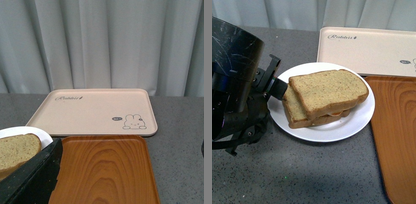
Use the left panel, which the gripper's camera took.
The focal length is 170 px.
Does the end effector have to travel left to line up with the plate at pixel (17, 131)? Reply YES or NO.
YES.
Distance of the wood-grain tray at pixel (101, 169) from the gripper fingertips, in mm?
~295 millimeters.
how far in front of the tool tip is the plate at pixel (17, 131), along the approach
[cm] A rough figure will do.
~27 centimeters.
